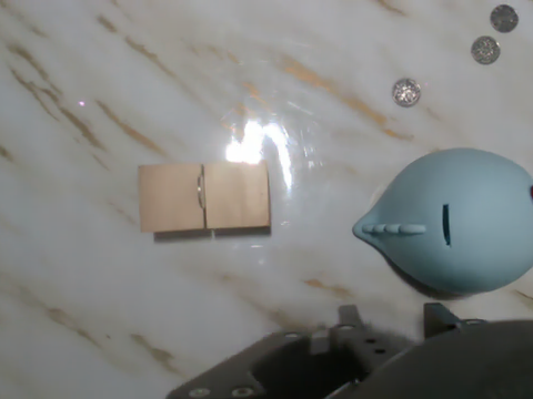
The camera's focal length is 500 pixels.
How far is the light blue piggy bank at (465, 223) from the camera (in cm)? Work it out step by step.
Physical size ~ 11.2 cm
Endpoints: (401, 172), (525, 271)
Apparent size = sqrt((525 - 401)**2 + (271 - 172)**2) = 159 px
Depth = focal length * physical size / apparent size = 500 * 11.2 / 159 = 35.2 cm
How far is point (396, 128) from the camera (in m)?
0.434
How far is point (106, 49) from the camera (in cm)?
42.4
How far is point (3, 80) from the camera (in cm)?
41.8
